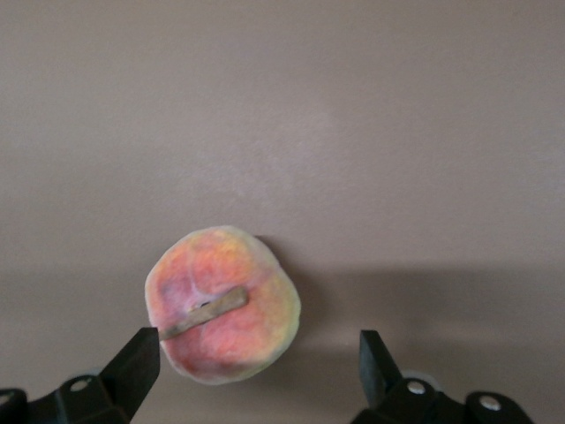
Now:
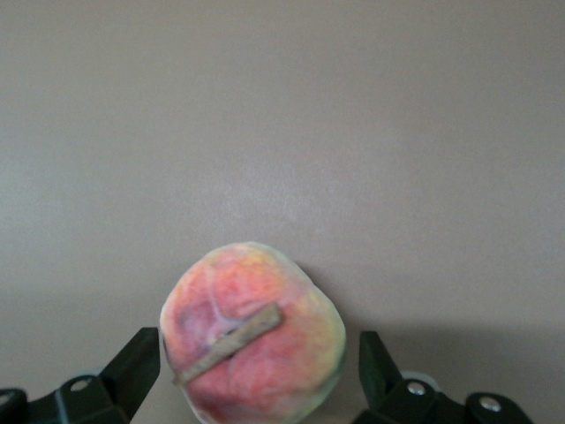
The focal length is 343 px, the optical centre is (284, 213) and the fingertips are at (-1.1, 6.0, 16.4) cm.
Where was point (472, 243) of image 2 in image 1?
[395, 205]
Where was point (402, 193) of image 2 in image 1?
[334, 166]
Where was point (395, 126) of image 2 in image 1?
[326, 105]
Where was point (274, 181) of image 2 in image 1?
[222, 162]
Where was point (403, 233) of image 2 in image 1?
[337, 201]
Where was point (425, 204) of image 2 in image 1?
[354, 174]
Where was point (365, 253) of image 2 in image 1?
[305, 221]
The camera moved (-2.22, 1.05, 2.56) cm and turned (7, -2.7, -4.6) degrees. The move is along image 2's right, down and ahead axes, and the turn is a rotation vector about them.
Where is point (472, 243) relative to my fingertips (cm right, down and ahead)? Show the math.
In image 1: (395, 205)
Lens distortion: small
Corrected for the turn = (395, 205) rotated by (-7, 2.7, 4.6) degrees = (412, 257)
Shift in x = 412 − 472 = -60 px
Pixels from centre = 412 − 284 = 128 px
Depth = (focal length × move right − pixels from centre × move ahead) ÷ shift = (343 × (-2.22) − 128 × 2.56) ÷ (-60) = (-761.46 − 327.68) ÷ (-60) = -1089.14 ÷ (-60) = 18.2 cm
Right of the camera = (x − centre x) × depth ÷ focal length = (472 − 284) × 18.2 ÷ 343 = 10.0 cm
Down from the camera = (y − centre y) × depth ÷ focal length = (243 − 213) × 18.2 ÷ 343 = 1.6 cm
Offset = (right, down, depth) − fingertips = (10.0, 1.6, 18.2) − (-1.1, 6.0, 16.4) = (11.1, -4.4, 1.8) cm
If I closed now, would that point be between the fingertips? no
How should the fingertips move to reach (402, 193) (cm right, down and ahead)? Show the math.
In image 1: (334, 166)
Lens distortion: small
Corrected for the turn = (334, 166) rotated by (-7, 2.7, 4.6) degrees = (352, 213)
Shift in x = 352 − 402 = -50 px
Pixels from centre = 352 − 284 = 68 px
Depth = (focal length × move right − pixels from centre × move ahead) ÷ shift = (343 × (-2.22) − 68 × 2.56) ÷ (-50) = (-761.46 − 174.08) ÷ (-50) = -935.54 ÷ (-50) = 18.7 cm
Right of the camera = (x − centre x) × depth ÷ focal length = (402 − 284) × 18.7 ÷ 343 = 6.4 cm
Down from the camera = (y − centre y) × depth ÷ focal length = (193 − 213) × 18.7 ÷ 343 = -1.1 cm
Offset = (right, down, depth) − fingertips = (6.4, -1.1, 18.7) − (-1.1, 6.0, 16.4) = (7.5, -7.1, 2.3) cm
If I closed now, would that point be between the fingertips? no
